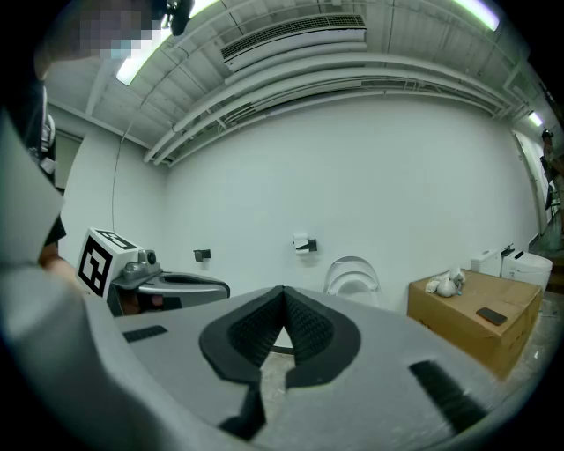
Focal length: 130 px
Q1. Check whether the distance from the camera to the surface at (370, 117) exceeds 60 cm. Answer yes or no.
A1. yes

